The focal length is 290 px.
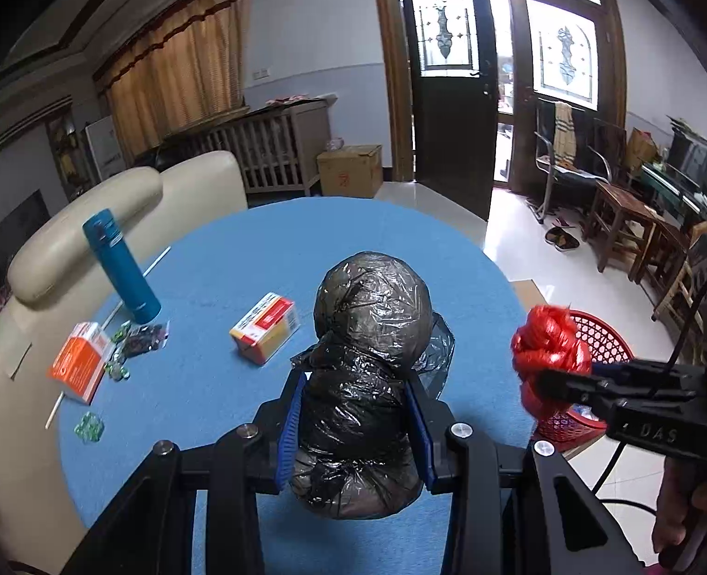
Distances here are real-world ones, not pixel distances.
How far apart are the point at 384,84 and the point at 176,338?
8.030 ft

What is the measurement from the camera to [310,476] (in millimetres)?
87

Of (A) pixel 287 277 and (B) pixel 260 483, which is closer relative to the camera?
(B) pixel 260 483

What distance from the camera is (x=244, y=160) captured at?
204.6cm

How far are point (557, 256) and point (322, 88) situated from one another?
2.30m

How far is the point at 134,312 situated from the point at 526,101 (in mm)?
2742

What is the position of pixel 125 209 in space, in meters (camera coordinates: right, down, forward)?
(-0.575, -0.210, 0.529)

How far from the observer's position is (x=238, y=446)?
6.5cm

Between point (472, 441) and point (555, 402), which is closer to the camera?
point (472, 441)

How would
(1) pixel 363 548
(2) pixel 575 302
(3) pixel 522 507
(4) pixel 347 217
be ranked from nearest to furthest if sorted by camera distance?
(3) pixel 522 507, (1) pixel 363 548, (4) pixel 347 217, (2) pixel 575 302

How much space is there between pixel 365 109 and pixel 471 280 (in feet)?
7.59

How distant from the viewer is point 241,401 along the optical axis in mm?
299

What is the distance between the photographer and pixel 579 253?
1.45 meters

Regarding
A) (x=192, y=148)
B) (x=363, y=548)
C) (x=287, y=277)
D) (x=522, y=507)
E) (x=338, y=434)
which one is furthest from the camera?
(x=192, y=148)

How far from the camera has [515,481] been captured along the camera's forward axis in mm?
58

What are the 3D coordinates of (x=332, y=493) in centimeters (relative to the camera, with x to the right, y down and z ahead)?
(-0.7, 7.4, 8.3)

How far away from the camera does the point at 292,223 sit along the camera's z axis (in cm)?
64.7

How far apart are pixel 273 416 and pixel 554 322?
0.599 ft

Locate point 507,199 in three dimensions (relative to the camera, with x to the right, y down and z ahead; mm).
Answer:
(1320, -771, 2119)

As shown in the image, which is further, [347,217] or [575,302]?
[575,302]

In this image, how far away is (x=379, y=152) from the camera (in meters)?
2.31

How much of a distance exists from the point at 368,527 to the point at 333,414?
0.19 metres

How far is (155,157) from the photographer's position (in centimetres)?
267.2
